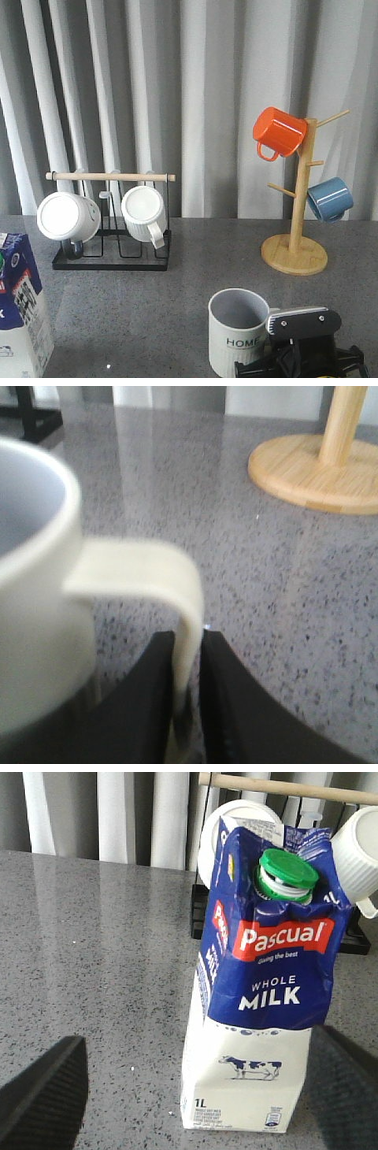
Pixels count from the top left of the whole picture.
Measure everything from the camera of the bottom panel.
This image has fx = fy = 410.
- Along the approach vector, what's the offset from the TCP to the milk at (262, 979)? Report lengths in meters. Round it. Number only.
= 0.09
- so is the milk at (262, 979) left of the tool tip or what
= no
